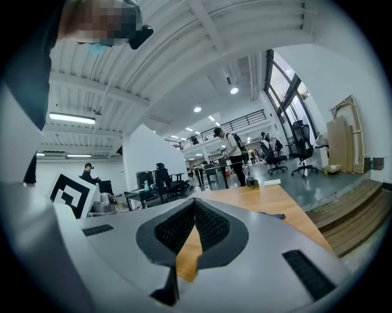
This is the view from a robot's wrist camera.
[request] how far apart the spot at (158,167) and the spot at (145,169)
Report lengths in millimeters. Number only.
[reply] 1415
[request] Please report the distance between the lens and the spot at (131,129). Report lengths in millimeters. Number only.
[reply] 2513
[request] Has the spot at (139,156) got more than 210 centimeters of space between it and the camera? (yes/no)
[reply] Yes.
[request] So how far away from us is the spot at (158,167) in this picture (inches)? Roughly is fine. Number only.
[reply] 92
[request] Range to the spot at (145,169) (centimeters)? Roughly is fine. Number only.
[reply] 331
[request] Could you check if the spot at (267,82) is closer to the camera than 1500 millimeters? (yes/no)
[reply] No.
